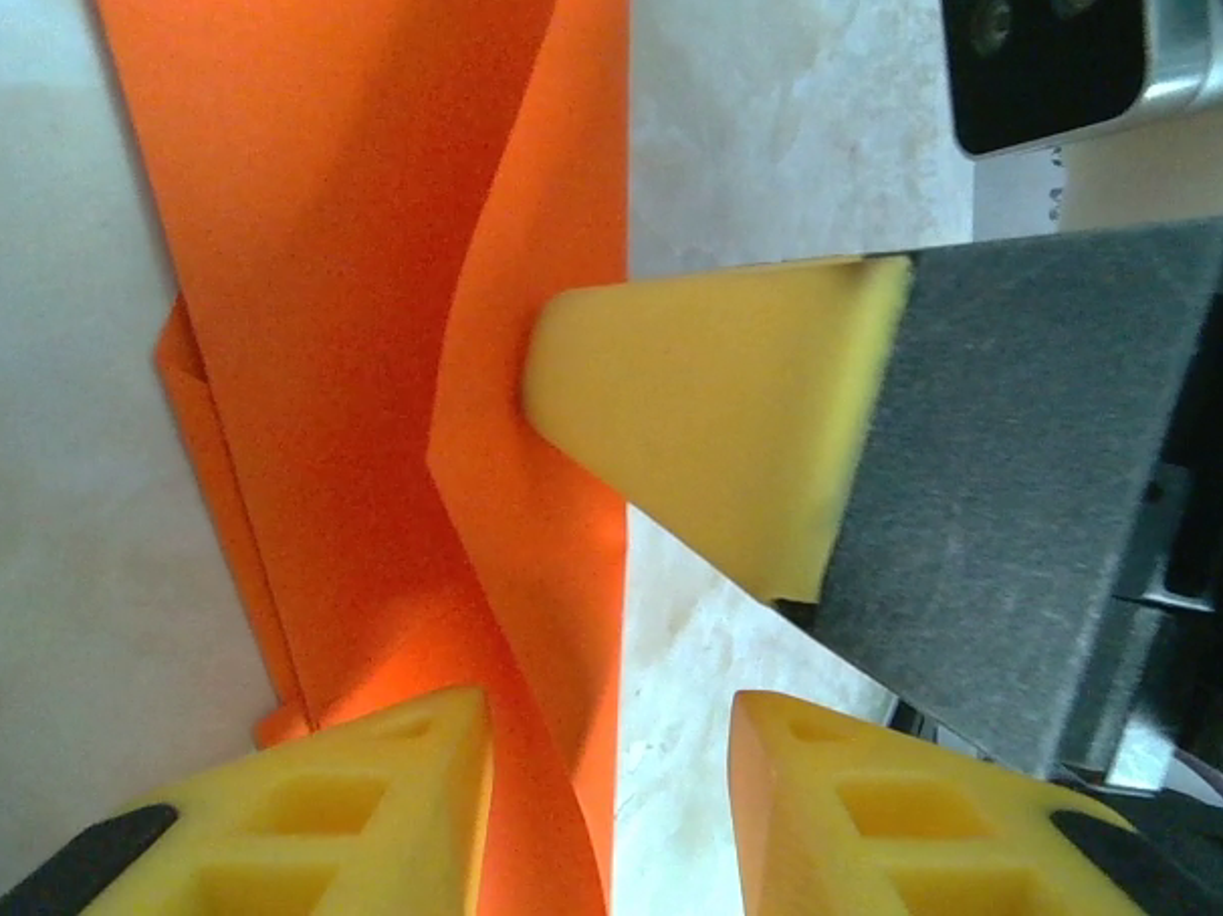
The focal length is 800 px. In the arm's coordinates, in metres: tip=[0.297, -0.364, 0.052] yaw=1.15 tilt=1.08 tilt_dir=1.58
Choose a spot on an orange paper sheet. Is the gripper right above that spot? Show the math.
Orange paper sheet: pixel (382, 130)
Where the gripper would land: (402, 671)
Error right in the picture ≈ -0.004 m
Error up in the picture ≈ 0.073 m
Picture right, in the arm's axes = (cos(yaw), sin(yaw)) = (cos(1.15), sin(1.15)) = (0.408, 0.913)
Picture up, in the arm's axes = (-sin(yaw), cos(yaw)) = (-0.913, 0.408)
Move = error right × picture right + error up × picture up = -0.004 × (0.408, 0.913) + 0.073 × (-0.913, 0.408) = (-0.068, 0.026) m
Target = tip + move = (0.297, -0.364) + (-0.068, 0.026) = (0.229, -0.338) m
Length of the move = √((-0.068)² + 0.026²) = 0.073 m
Lined up (within 0.02 m)? 0.073 ≥ 0.02, so no
